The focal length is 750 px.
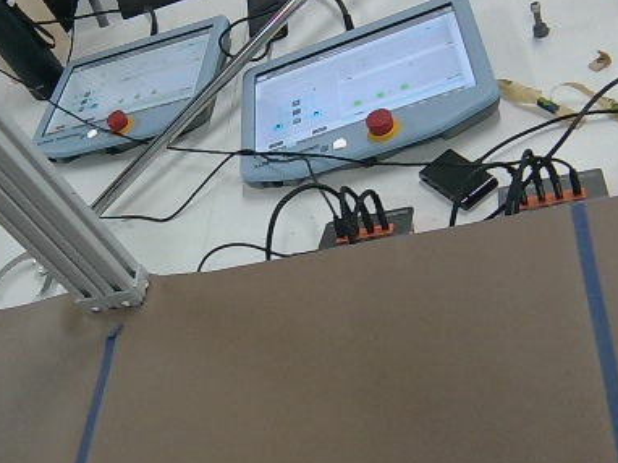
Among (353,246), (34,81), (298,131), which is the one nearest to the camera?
(353,246)

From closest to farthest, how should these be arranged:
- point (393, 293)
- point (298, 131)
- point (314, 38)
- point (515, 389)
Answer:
point (515, 389) → point (393, 293) → point (298, 131) → point (314, 38)

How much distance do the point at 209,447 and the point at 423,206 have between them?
339mm

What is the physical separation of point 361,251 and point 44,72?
0.79 metres

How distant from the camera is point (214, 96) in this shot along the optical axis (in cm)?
96.3

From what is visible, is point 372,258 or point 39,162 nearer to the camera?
point 39,162

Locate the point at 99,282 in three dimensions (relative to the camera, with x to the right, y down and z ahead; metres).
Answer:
(-0.184, 0.045, 0.647)

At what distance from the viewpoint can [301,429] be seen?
53.5 cm

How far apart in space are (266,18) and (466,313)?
661 mm

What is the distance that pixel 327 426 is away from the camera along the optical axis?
52.9 cm

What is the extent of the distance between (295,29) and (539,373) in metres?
0.70

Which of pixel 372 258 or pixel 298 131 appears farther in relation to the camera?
pixel 298 131

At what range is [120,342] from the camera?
2.145 ft

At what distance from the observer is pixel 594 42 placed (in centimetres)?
82.5

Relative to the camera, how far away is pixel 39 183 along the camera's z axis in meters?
0.56

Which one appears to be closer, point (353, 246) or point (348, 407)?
point (348, 407)

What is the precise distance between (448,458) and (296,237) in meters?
0.36

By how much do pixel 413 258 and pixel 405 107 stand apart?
277 millimetres

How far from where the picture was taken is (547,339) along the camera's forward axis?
0.51 m

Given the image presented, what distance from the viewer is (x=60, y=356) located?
670 mm

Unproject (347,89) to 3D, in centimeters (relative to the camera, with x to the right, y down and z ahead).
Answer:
(4.4, -16.6, 88.6)

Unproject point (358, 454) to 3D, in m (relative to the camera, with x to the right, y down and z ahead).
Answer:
(0.033, 0.151, 0.508)

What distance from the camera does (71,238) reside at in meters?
0.60
